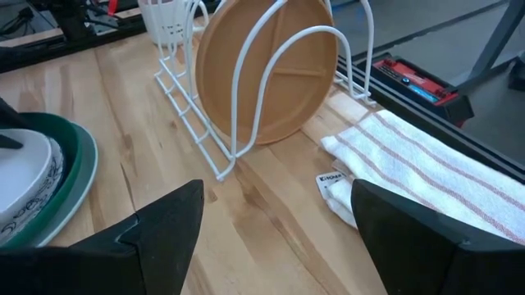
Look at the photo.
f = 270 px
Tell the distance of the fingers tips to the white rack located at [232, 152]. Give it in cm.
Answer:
20.2 cm
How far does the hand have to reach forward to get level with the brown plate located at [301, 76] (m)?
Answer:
0.247 m
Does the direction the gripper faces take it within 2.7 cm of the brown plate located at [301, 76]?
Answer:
No
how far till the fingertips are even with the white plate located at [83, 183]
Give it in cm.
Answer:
17.6 cm
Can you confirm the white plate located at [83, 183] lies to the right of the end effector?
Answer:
No
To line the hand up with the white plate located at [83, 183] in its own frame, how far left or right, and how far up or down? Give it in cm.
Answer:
21.8 cm to the left; 9.4 cm down
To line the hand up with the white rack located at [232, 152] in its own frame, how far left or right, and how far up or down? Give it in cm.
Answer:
4.4 cm to the left; 6.0 cm down
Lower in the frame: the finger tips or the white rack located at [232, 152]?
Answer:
The finger tips
